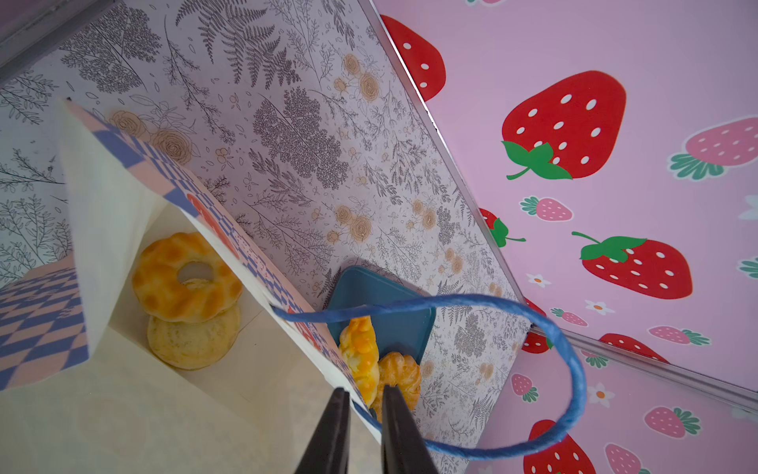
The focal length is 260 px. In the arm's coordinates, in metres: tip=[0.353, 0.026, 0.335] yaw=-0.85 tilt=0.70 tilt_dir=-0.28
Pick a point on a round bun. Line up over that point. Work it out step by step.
Round bun: at (192, 347)
Spot straight below the gripper: (313, 341)
Error right in the image: about -0.050 m
Error up in the image: about -0.071 m
Image right, in the arm's axes = (cos(yaw), sin(yaw)) = (cos(-0.85), sin(-0.85)) = (0.660, -0.751)
Image up, in the arm's axes = (-sin(yaw), cos(yaw)) = (0.751, 0.660)
Move = error right * image right + error up * image up = -0.050 * (0.660, -0.751) + (-0.071) * (0.751, 0.660) = (-0.086, -0.009) m
Target = tip + move = (0.353, 0.026) + (-0.086, -0.009) = (0.267, 0.017) m
Distance to move = sqrt((-0.086)^2 + (-0.009)^2) = 0.086 m
Lined up already (within 0.02 m)? 0.086 >= 0.02, so no
